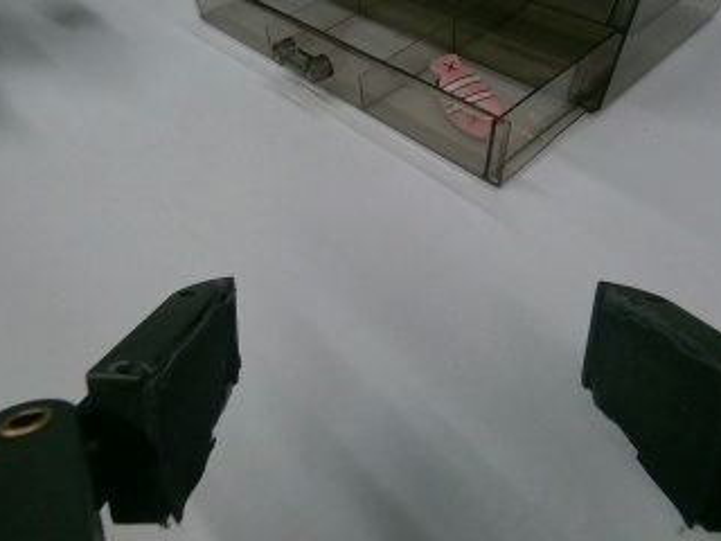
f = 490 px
In this picture, how far from the camera is pixel (426, 93)? Roughly is fine. Tell me briefly. Pixel (426, 93) sits about 8 inches away.
What's the distance from my viewpoint to pixel (442, 213)? Roughly is fine. Tell me briefly. Approximately 7 inches.
Is pixel (413, 449) nearer to the camera than pixel (136, 282), or the other way round? Tell me briefly. The closer one is pixel (413, 449).
